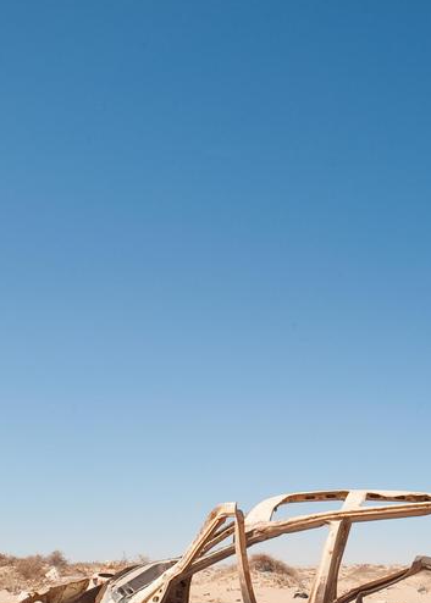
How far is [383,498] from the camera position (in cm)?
650

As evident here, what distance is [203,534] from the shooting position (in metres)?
6.50

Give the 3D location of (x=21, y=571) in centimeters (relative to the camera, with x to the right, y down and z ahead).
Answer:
(-478, 670, 2177)

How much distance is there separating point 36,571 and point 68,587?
48.3ft

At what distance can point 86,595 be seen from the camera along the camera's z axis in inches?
322

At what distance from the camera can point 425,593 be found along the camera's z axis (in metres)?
17.6

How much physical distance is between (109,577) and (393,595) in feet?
33.0

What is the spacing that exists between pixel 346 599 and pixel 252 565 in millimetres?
14783

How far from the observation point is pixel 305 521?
20.9ft

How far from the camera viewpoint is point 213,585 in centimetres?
1866

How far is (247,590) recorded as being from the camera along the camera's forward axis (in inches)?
229

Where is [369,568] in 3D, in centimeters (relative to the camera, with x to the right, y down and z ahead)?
(424, 739, 2402)

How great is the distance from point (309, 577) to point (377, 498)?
16965 millimetres

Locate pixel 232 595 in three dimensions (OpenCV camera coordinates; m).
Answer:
(0.33, 5.74, 17.03)

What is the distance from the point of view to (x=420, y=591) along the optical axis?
58.0 feet

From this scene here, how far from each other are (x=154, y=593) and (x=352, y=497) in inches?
64.3

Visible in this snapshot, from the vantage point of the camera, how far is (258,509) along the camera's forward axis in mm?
6784
